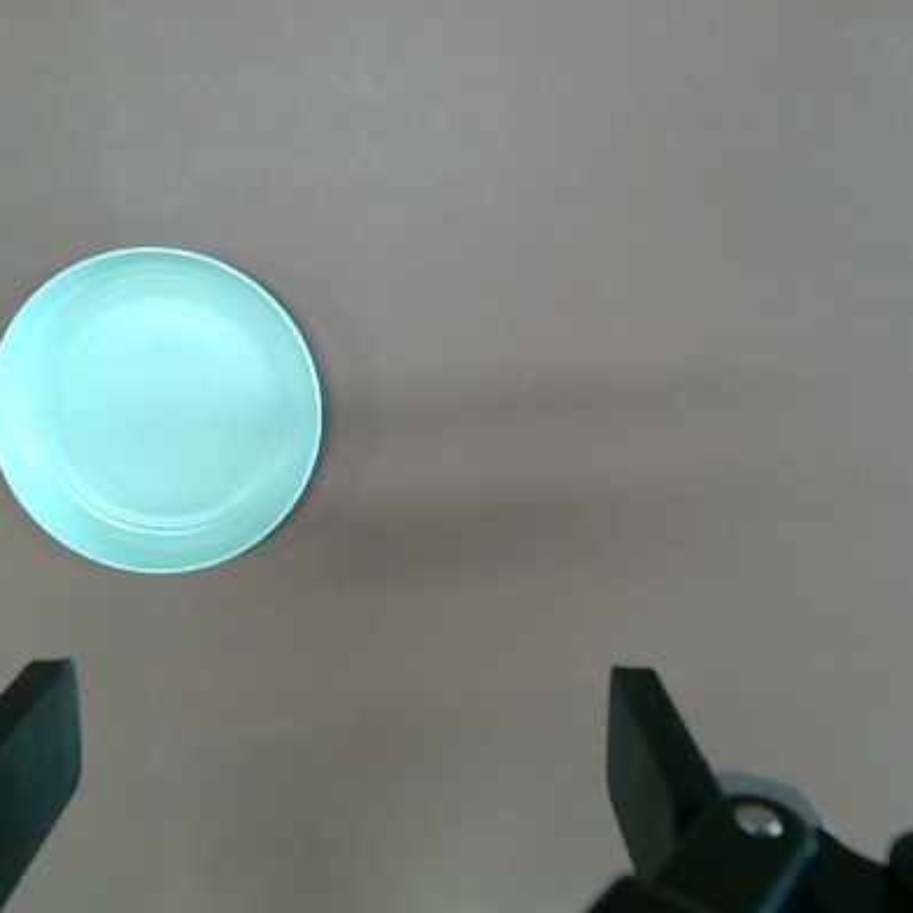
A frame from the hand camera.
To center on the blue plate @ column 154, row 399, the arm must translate left.
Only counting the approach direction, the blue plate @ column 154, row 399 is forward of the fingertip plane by 0.395 metres.
